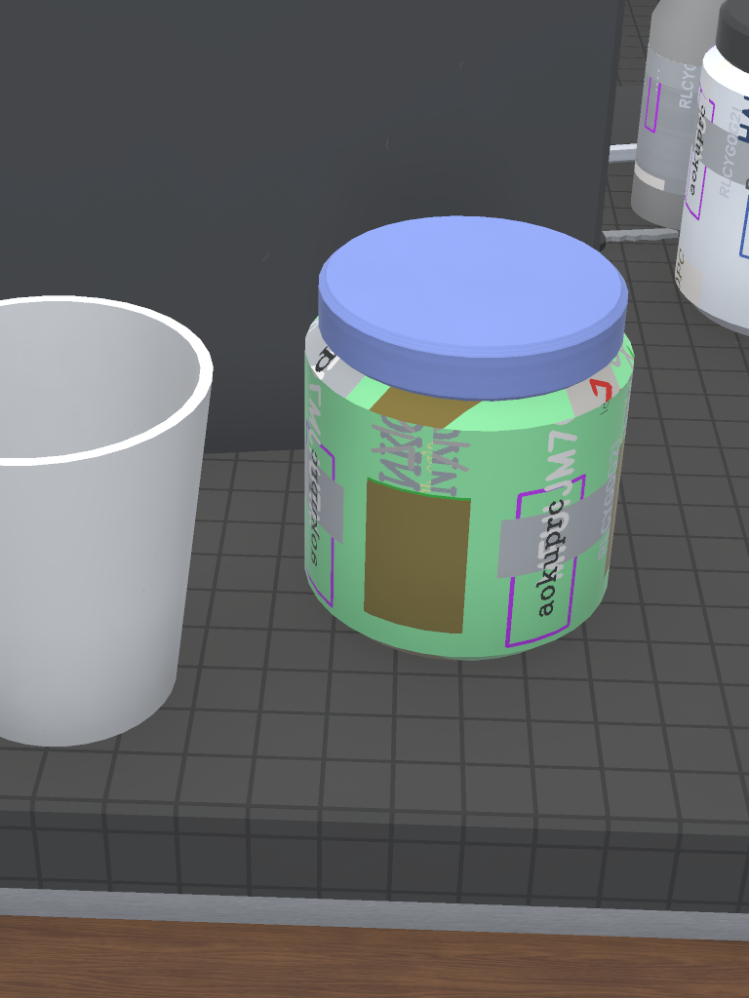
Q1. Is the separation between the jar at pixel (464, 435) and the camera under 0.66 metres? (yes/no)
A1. Yes

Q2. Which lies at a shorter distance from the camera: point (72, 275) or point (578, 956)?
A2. point (72, 275)

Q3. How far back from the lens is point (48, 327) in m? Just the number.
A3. 0.430

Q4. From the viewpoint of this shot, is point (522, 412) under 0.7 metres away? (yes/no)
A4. Yes

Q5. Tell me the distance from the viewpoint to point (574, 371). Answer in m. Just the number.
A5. 0.412

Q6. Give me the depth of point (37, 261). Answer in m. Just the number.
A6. 0.495

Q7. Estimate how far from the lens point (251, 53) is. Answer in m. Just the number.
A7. 0.469

